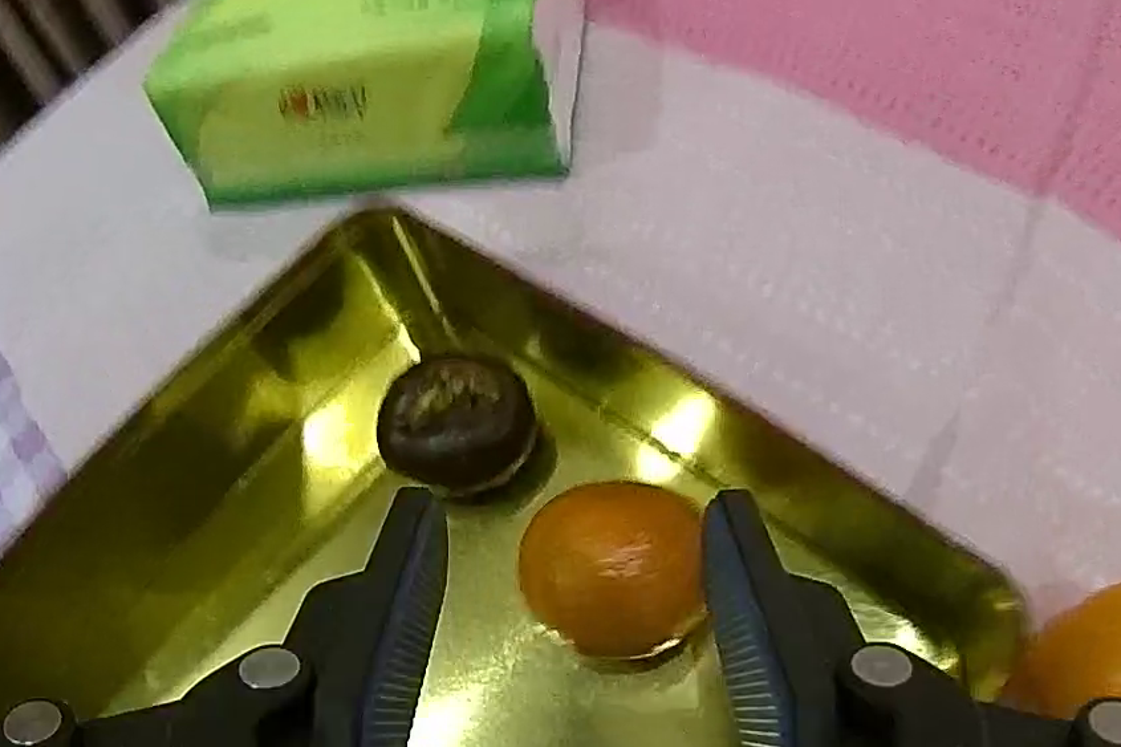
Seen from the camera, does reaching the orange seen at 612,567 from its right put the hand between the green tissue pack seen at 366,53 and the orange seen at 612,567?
no
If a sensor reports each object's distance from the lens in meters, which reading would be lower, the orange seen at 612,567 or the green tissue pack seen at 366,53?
the orange
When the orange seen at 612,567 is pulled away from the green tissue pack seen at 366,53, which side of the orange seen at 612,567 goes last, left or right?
left
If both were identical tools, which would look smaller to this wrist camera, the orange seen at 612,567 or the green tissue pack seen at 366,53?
the green tissue pack
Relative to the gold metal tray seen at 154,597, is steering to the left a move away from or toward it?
toward
